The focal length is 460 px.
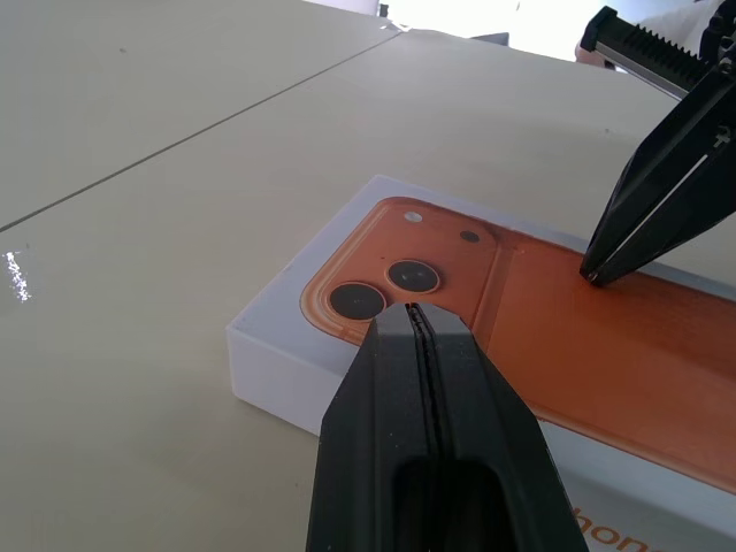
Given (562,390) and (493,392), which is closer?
(493,392)

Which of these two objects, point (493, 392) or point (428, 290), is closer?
point (493, 392)

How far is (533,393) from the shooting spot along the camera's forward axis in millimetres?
106

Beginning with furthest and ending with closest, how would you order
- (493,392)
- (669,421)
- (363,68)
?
(363,68)
(669,421)
(493,392)

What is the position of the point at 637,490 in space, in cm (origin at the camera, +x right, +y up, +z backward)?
(5.4, -4.3, -8.9)

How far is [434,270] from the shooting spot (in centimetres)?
13.9

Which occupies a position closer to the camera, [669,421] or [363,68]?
[669,421]

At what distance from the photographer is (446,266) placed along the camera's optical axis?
0.141m

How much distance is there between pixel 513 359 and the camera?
11.4cm

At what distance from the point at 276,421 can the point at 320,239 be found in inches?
2.21

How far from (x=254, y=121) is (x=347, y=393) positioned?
0.831 feet

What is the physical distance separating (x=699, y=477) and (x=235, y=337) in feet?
0.354

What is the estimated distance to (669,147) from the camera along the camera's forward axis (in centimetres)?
12.7

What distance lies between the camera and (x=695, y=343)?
12.7cm

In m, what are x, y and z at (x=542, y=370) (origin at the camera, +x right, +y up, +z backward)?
(0.043, -0.023, -0.113)

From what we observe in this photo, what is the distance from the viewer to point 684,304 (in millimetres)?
139

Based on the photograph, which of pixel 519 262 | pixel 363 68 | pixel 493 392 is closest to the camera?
pixel 493 392

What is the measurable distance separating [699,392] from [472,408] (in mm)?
86

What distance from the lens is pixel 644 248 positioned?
0.130 m

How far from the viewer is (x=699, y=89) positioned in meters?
0.130

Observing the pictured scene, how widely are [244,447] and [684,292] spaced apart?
0.466 ft

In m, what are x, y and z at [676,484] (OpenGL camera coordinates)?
(0.064, -0.043, -0.093)

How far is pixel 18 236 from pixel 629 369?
21.4 cm
